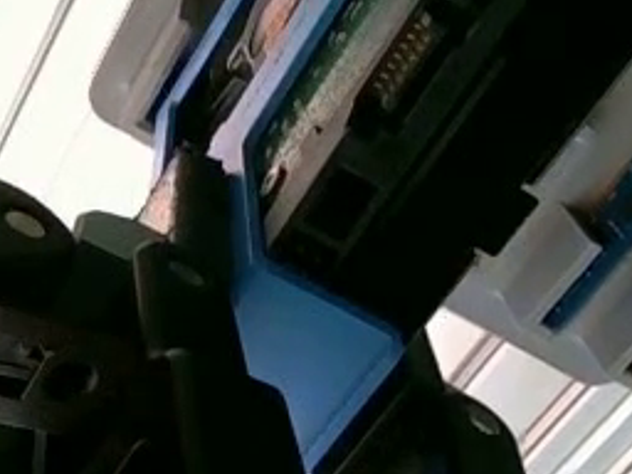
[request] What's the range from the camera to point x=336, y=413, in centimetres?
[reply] Approx. 13.0 cm
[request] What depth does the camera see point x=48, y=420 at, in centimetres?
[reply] Approx. 10.3 cm
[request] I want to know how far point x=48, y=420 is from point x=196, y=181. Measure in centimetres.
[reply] Approx. 5.3 cm
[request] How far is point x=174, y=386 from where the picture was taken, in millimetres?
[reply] Approx. 89 mm
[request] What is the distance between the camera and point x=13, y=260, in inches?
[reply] Approx. 4.0 in
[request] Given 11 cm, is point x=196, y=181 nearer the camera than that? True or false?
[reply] False
